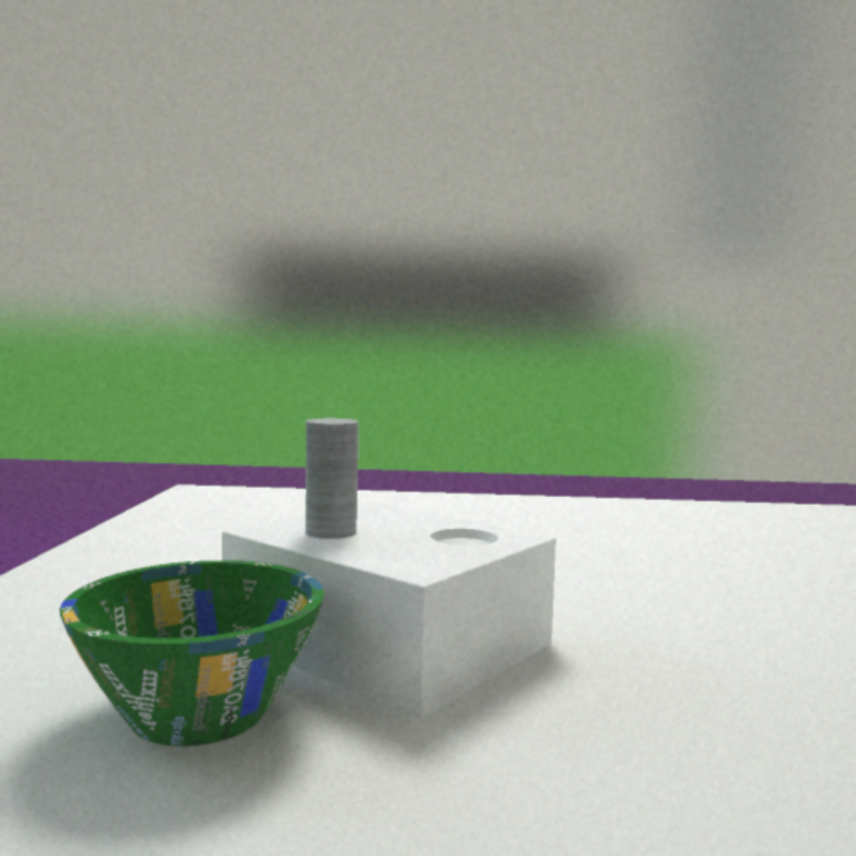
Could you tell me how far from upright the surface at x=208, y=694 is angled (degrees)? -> 27 deg.
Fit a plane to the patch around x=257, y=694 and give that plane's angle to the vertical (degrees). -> 29 deg.
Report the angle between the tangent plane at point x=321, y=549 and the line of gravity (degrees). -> 89 deg.
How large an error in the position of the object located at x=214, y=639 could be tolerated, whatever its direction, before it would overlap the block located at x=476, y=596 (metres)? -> 0.006 meters.
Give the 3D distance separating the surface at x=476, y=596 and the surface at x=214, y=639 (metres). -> 0.120 meters.
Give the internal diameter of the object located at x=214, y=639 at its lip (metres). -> 0.091 meters.
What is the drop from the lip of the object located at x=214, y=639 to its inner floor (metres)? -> 0.046 meters.
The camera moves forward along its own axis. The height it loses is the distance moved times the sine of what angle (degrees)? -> 7 deg.
